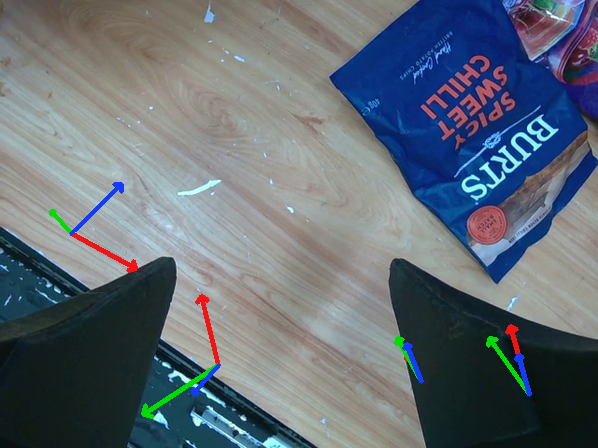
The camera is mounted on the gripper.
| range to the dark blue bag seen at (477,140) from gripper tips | 19.4 cm |
